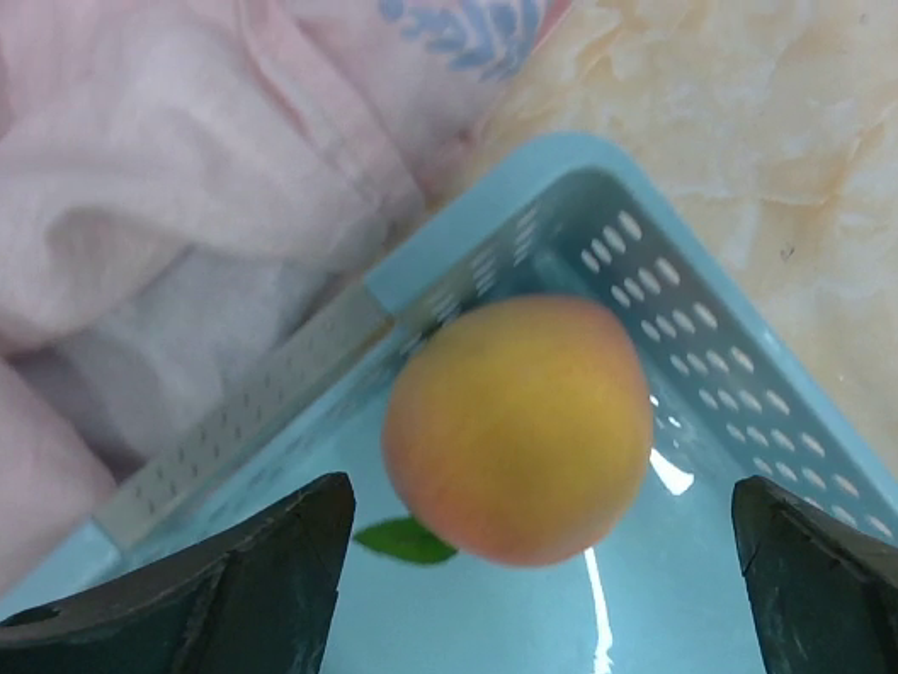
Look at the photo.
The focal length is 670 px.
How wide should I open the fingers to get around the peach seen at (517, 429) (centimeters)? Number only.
7.2

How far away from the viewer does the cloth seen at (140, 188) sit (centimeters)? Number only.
16.1

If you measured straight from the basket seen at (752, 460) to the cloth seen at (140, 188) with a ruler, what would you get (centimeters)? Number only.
19.5

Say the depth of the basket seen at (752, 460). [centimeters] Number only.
22.4

